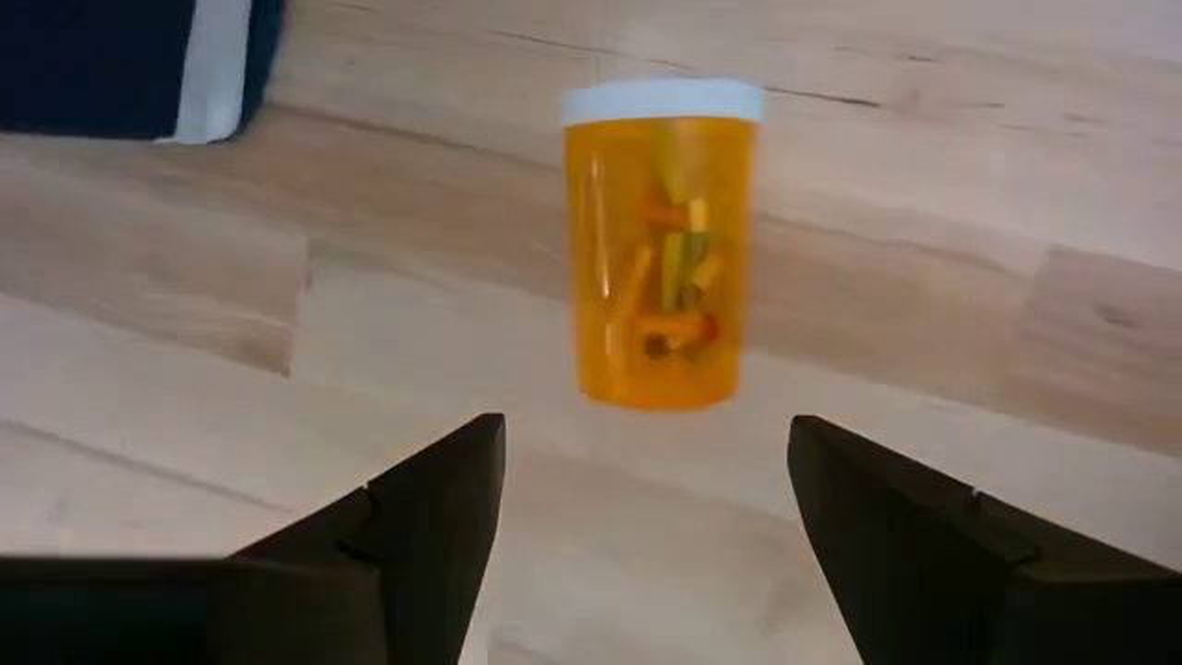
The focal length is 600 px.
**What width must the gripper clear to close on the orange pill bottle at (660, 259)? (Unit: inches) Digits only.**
1.8

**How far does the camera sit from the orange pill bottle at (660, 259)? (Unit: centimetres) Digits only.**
14.1

